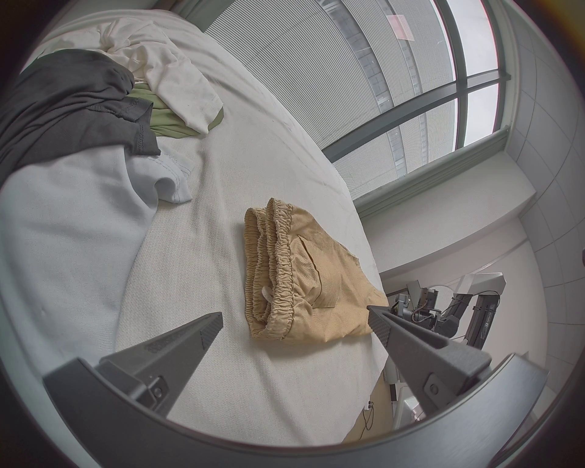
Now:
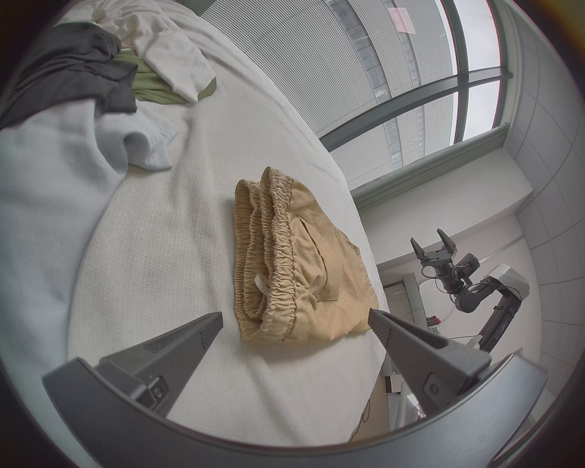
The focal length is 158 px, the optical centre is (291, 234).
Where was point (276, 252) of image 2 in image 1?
[278, 270]
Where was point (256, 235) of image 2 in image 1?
[262, 255]
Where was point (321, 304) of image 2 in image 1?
[317, 310]
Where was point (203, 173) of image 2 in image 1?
[217, 202]
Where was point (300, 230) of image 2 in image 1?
[299, 249]
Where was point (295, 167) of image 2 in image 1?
[297, 185]
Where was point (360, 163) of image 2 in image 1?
[363, 172]
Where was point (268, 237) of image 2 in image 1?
[272, 257]
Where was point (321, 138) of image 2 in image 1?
[324, 149]
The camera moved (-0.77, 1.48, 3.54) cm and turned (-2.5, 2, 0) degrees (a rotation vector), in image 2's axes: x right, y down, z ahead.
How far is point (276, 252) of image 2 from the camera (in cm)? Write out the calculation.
Same point in image 1: (278, 270)
Lens distortion: small
With the camera's turn undone = (278, 270) rotated by (2.5, -2, 0) degrees = (273, 263)
Disparity in y = 263 - 252 = 11 px
Pixels from centre = 263 - 234 = 29 px
Depth = (focal length · move down - pixels from centre · move ahead) / disparity = (158 · 1.48 - 29 · 3.54) / 11 = (233.84 - 102.66) / 11 = 131.18 / 11 = 11.9 cm
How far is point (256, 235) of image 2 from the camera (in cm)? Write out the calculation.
Same point in image 1: (262, 255)
Lens distortion: small
With the camera's turn undone = (262, 255) rotated by (2.5, -2, 0) degrees = (256, 248)
Disparity in y = 248 - 235 = 13 px
Pixels from centre = 248 - 234 = 14 px
Depth = (focal length · move down - pixels from centre · move ahead) / disparity = (158 · 1.48 - 14 · 3.54) / 13 = (233.84 - 49.56) / 13 = 184.28 / 13 = 14.2 cm
